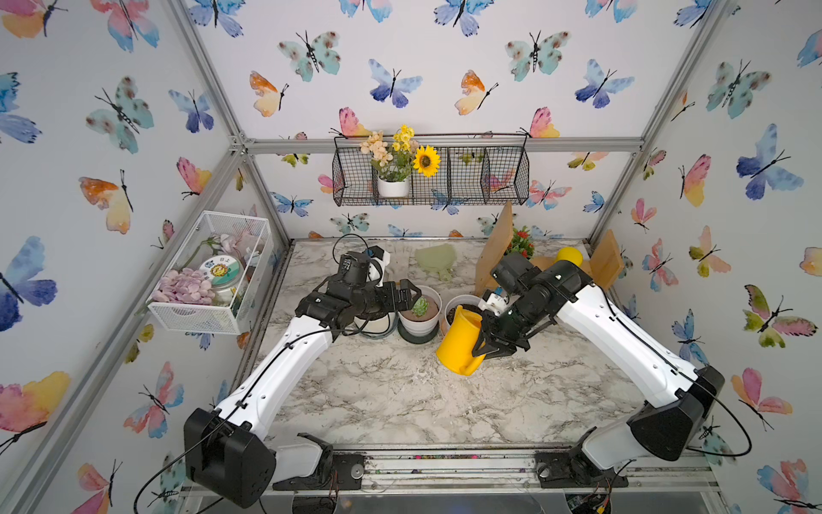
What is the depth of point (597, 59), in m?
0.811
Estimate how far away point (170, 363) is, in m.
0.719
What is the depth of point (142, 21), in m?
0.651
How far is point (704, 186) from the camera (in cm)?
76.8
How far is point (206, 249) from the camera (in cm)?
76.4
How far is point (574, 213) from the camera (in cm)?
118.1
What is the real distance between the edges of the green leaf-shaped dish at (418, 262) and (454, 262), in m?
0.132
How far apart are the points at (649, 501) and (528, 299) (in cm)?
60.9
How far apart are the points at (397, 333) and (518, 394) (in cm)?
38.1
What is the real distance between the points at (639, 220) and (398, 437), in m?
0.954
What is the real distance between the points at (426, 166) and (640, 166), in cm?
67.7
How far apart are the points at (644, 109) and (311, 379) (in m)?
1.182
